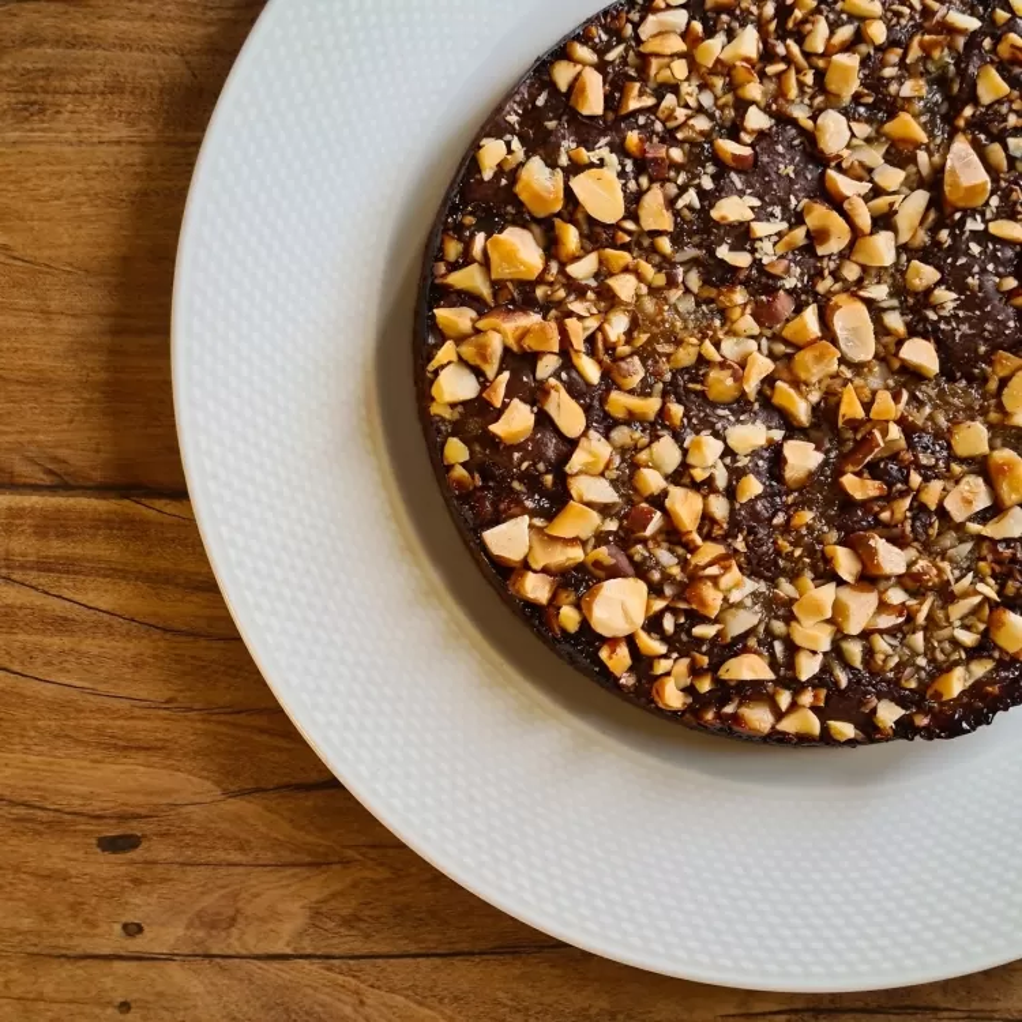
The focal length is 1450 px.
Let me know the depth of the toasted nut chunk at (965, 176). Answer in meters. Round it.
0.31

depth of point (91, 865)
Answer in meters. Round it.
0.34

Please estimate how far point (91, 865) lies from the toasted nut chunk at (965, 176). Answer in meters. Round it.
0.25

